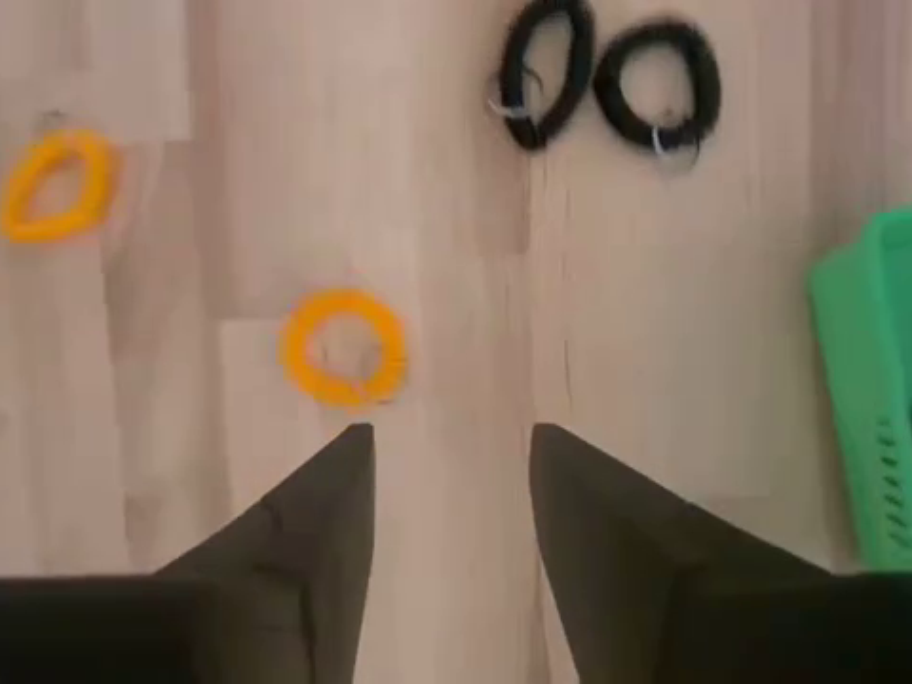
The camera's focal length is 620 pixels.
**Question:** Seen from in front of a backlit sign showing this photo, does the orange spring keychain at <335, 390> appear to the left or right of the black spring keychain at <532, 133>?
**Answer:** left

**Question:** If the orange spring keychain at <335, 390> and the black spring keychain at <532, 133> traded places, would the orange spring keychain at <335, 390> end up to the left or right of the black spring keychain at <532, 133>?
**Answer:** right

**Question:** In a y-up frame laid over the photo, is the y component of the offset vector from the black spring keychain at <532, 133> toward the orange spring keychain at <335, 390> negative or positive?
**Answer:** negative

